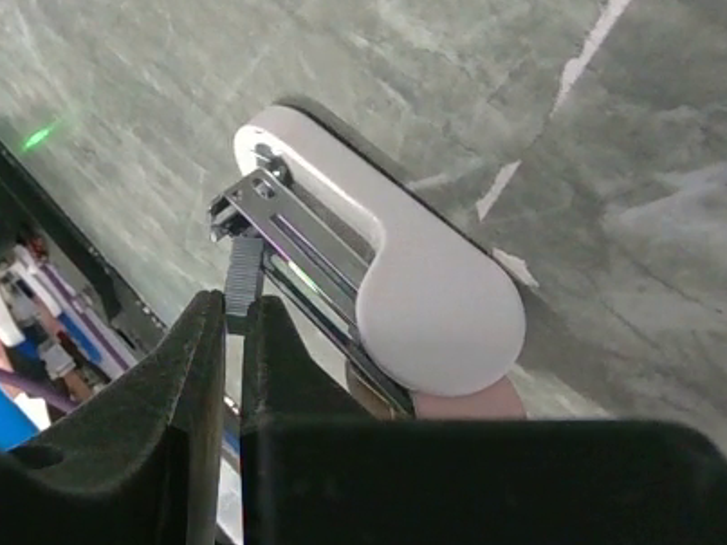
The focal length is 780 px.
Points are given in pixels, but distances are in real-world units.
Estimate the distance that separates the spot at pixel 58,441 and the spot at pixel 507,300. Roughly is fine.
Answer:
7 cm
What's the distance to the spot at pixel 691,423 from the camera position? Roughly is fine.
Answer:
12 cm
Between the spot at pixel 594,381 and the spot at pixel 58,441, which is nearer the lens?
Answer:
the spot at pixel 58,441
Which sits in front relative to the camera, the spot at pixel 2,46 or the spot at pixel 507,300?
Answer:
the spot at pixel 507,300
